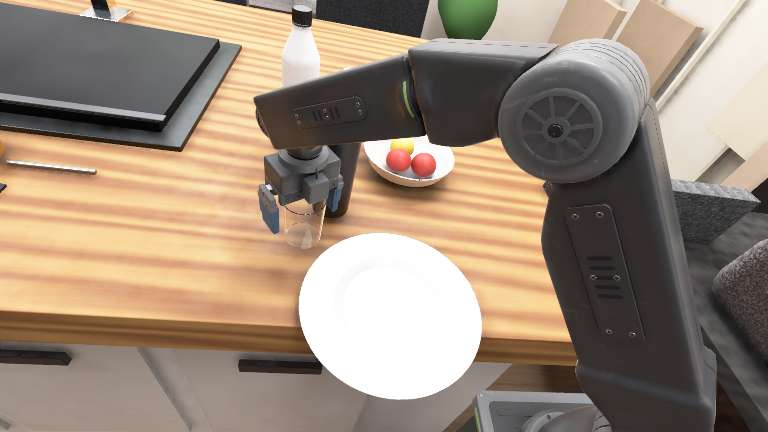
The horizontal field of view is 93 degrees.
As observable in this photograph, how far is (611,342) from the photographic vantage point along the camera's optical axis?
0.278 metres

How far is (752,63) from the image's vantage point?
1628 millimetres

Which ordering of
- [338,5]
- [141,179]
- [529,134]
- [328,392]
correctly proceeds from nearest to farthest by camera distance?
[529,134] < [141,179] < [328,392] < [338,5]

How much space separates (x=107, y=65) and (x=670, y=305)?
3.573ft

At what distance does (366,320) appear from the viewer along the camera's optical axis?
0.547m

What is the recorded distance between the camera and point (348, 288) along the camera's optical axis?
1.899ft

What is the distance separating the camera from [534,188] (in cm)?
87.2

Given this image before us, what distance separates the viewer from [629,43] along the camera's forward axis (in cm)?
222.3

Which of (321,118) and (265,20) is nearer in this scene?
(321,118)

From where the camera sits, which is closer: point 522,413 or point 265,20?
point 522,413

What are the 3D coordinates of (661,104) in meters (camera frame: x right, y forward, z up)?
(1.525, 2.024, 0.613)

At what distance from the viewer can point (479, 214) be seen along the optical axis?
0.770 m

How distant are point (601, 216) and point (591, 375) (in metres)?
0.151

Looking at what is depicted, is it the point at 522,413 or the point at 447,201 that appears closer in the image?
the point at 522,413

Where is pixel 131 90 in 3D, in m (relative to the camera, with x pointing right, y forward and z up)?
(-0.541, 0.789, 0.269)

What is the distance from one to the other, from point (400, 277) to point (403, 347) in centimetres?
12.1

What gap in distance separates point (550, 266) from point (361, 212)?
1.529 feet

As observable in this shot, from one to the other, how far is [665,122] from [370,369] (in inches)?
91.04

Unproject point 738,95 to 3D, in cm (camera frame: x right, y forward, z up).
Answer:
(141.1, 146.6, 48.0)

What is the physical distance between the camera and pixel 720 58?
1768 millimetres

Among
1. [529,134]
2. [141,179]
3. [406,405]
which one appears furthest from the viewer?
[406,405]

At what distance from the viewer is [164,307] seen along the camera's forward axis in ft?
1.671

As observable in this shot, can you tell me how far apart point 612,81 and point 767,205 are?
1.651 metres
